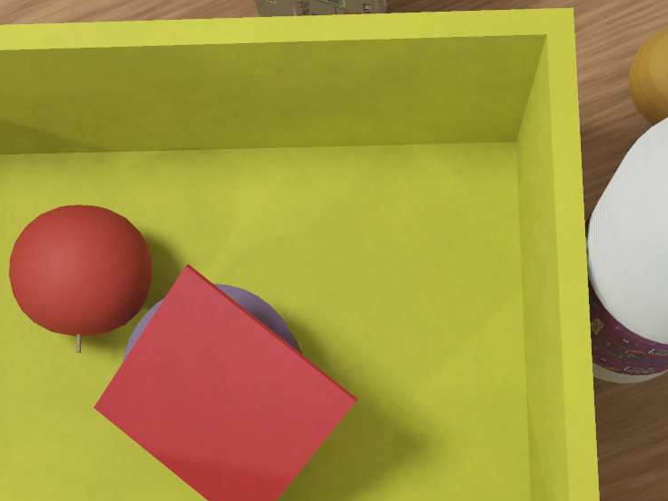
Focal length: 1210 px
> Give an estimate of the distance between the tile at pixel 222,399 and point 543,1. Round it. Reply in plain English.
My estimate is 0.33 m.
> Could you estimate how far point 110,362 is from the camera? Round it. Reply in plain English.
0.72 m or so.
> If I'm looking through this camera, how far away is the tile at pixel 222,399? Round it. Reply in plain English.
Estimated at 0.63 m.
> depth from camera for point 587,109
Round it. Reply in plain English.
Approximately 0.74 m.
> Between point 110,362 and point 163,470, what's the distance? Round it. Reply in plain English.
About 0.07 m apart.
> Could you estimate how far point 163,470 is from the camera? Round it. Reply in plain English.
Somewhere near 0.70 m.
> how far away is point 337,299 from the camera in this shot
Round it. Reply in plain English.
I'd estimate 0.72 m.
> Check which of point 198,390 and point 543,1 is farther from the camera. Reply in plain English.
Point 543,1, I'd say.
